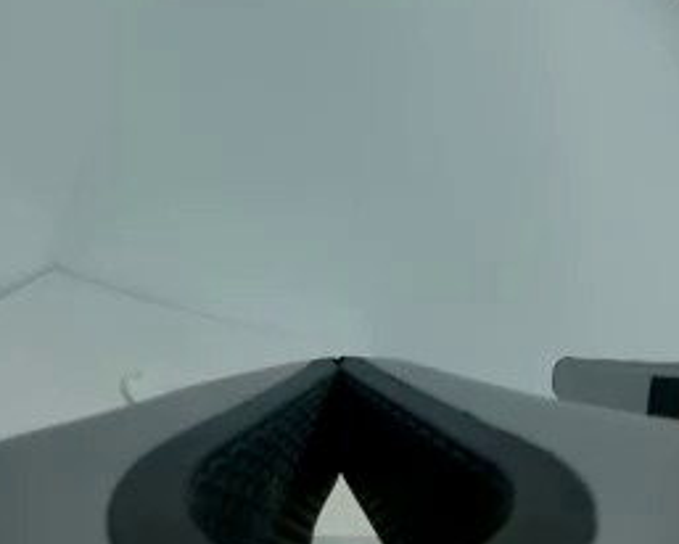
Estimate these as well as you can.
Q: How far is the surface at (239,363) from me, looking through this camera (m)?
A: About 0.750 m.
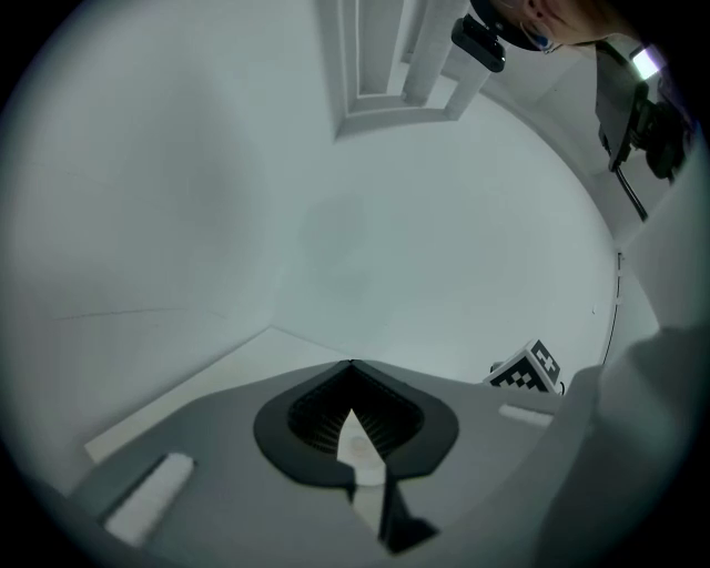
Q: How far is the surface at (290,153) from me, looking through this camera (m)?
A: About 0.367 m.
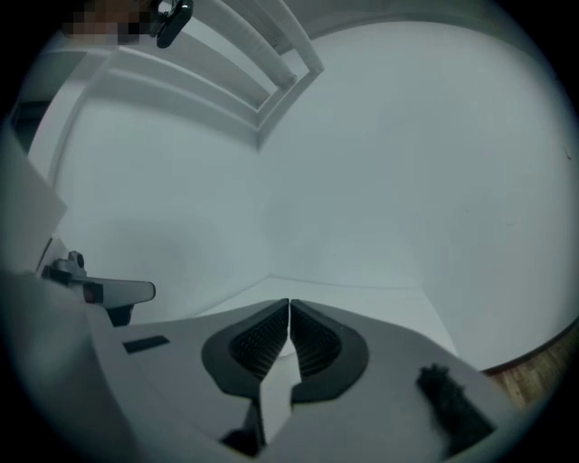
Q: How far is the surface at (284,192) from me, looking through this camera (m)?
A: About 0.731 m.
